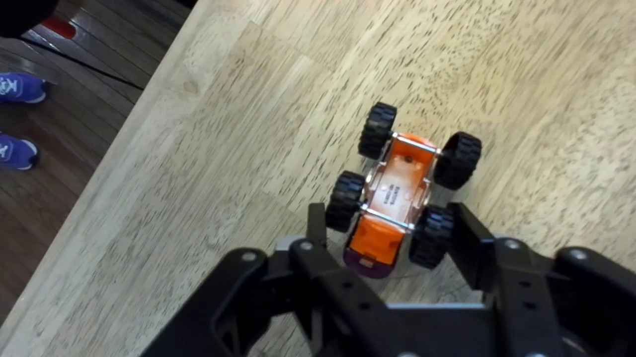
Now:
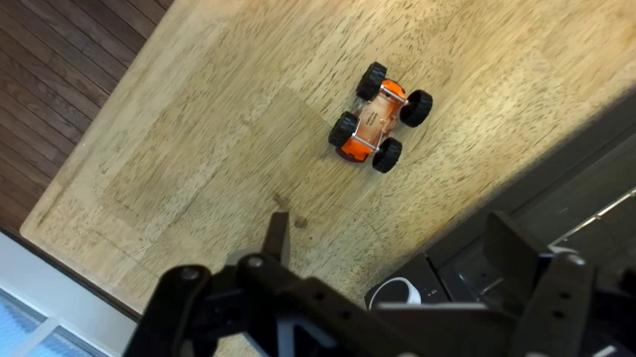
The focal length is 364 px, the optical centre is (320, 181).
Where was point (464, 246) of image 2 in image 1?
out of view
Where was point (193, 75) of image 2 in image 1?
[146, 192]
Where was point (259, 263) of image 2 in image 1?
on the gripper
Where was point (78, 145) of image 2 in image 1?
[18, 300]
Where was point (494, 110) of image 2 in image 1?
[584, 181]
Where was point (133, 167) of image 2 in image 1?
[74, 325]
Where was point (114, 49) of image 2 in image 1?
hidden
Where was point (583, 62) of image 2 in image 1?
out of view
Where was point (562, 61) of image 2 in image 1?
out of view
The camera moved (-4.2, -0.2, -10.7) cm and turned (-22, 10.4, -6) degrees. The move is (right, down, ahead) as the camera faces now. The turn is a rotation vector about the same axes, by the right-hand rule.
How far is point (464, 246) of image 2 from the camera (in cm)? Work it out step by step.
In image 1: out of view, so can't triangulate
Depth by eye ≈ 30.7 cm
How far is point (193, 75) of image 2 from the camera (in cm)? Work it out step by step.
In image 1: (146, 192)
Lens distortion: small
Without the rotation = (146, 192) rotated by (22, -10.4, 6) degrees = (44, 12)
Disparity in x = 44 - 193 = -149 px
Pixels from centre = 44 - 320 = -276 px
Depth = (focal length · move right - pixels from centre · move ahead) / disparity = (364 · (-4.2) - (-276) · (-10.7)) / (-149) = (-1528.8 - 2953.2) / (-149) = -4482 / (-149) = 30.1 cm
